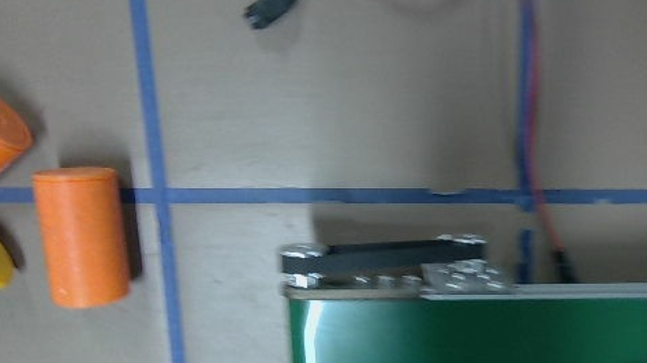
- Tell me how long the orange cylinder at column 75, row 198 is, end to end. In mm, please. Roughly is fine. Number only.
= 85
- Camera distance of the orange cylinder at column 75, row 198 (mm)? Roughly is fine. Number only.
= 377
